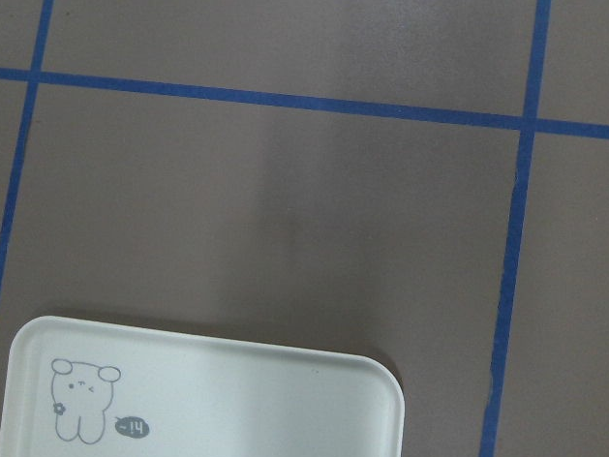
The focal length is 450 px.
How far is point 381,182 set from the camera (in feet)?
1.119

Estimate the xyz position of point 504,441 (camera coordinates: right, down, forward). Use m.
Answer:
(0.144, 0.153, 0.320)

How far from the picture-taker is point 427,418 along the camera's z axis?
327mm

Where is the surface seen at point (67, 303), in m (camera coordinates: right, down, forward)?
(-0.196, 0.062, 0.367)

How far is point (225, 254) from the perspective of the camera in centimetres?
35.3

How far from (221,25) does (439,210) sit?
22.9 cm

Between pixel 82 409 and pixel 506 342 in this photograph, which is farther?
pixel 82 409

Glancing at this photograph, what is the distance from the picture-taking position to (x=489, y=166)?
0.332 m

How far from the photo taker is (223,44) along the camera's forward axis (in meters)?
0.363

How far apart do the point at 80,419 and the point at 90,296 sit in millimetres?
98

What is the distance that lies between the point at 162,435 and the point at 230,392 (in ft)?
0.214

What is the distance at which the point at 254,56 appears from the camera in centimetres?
35.9

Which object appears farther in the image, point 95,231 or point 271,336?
point 95,231

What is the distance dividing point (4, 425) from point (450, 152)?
414mm

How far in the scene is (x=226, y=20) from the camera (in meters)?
0.363

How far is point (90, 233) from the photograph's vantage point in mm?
368

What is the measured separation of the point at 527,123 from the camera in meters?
0.330

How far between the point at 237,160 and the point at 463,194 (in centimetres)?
17.5

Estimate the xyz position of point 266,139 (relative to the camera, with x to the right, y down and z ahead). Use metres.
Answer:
(-0.030, -0.070, 0.354)

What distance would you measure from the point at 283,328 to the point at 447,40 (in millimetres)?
254

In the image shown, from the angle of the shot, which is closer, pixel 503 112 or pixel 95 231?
pixel 503 112
